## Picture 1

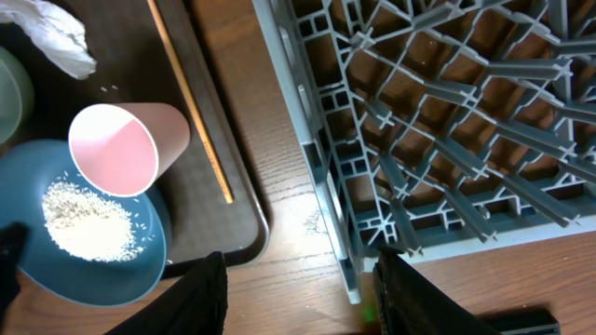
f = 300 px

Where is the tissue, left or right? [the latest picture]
left
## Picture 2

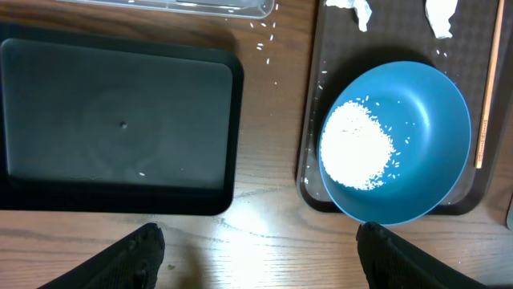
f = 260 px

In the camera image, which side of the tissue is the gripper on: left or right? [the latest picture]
left
